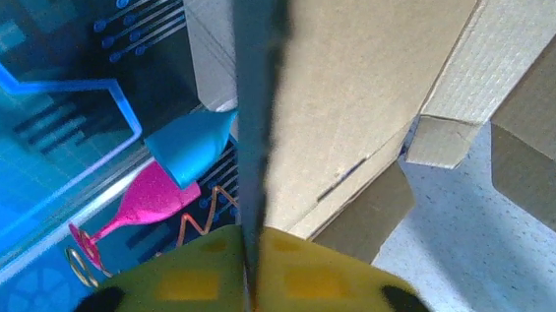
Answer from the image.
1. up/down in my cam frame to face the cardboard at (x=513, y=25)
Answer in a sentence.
In the wrist camera image, pointing straight at the cardboard at (x=513, y=25) requires the gripper to move up.
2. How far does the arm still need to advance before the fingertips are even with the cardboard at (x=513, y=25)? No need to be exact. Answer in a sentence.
To be level with the cardboard at (x=513, y=25), the gripper must still advance 95 mm.
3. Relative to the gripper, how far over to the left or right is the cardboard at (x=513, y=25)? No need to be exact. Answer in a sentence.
The side-to-side move that centers the gripper on the cardboard at (x=513, y=25) is 114 mm right.
